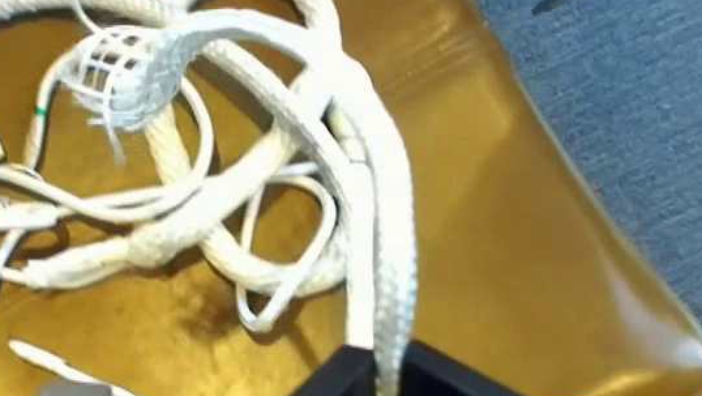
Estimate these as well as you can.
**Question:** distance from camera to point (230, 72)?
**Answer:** 501 mm.

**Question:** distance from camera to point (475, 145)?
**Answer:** 551 mm.

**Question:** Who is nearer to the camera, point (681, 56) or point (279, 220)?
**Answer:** Point (279, 220).

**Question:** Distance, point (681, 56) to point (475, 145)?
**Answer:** 1007 mm.

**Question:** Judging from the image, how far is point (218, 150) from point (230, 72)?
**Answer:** 42 mm.

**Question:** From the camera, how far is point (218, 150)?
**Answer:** 515 mm.

